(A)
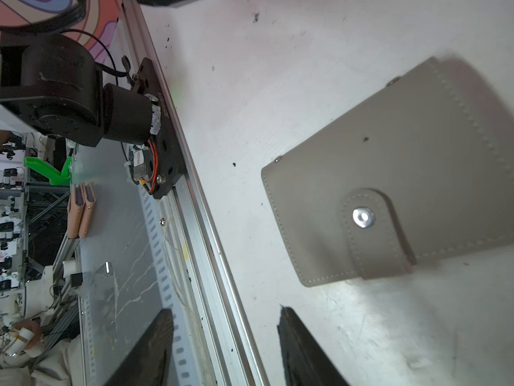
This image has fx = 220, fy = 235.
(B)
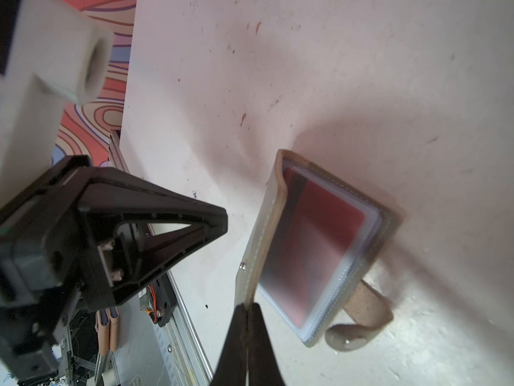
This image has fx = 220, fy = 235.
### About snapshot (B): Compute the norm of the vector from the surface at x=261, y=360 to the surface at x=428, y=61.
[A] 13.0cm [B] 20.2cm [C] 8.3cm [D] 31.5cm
[A]

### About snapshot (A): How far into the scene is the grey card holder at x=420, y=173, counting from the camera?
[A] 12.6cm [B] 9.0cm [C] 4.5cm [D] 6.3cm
[A]

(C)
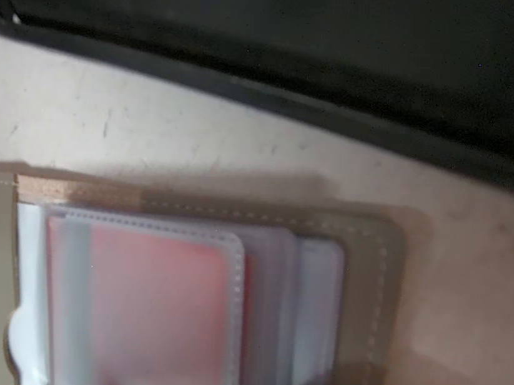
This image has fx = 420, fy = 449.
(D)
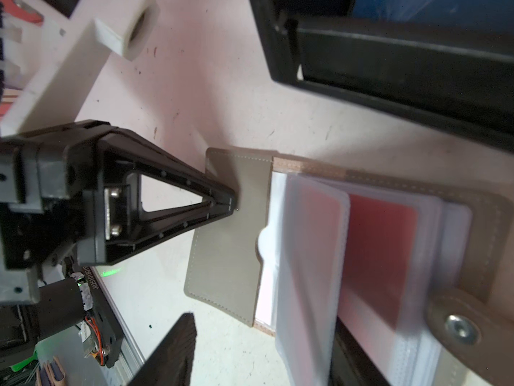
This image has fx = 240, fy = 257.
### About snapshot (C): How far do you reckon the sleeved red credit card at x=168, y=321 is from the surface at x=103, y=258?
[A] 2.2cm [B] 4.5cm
[A]

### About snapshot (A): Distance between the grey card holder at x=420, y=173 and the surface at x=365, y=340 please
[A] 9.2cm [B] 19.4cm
[A]

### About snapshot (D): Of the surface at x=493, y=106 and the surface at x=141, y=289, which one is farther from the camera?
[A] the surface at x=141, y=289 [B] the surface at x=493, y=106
[A]

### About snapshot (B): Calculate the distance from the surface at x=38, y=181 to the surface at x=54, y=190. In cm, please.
1.4cm

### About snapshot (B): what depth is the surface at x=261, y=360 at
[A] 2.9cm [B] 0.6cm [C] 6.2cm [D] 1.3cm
[C]

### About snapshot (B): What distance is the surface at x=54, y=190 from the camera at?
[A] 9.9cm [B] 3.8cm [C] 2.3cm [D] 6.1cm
[A]

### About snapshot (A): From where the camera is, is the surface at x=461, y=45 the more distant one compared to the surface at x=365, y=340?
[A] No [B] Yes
[A]

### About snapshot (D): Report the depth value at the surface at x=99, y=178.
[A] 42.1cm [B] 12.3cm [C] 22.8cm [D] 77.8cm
[B]

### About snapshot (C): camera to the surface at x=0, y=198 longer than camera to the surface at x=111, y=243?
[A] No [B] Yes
[B]

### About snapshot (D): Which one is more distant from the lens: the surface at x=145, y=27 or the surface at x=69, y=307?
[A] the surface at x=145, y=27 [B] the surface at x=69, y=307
[B]

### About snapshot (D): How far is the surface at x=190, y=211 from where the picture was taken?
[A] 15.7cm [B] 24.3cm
[A]

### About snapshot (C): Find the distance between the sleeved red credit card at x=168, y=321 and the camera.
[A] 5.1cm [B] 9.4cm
[B]

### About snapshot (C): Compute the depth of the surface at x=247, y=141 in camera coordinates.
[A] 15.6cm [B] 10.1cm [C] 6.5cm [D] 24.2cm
[B]

